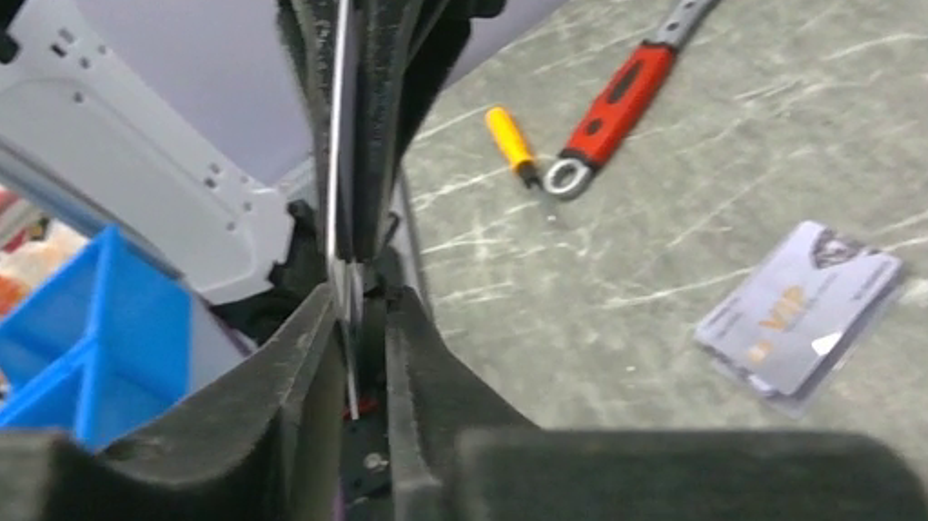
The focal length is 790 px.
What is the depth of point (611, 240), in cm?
50.8
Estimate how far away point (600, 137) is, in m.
0.548
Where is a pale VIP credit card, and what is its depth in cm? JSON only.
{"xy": [785, 324], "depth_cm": 39.5}
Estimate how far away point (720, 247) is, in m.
0.454
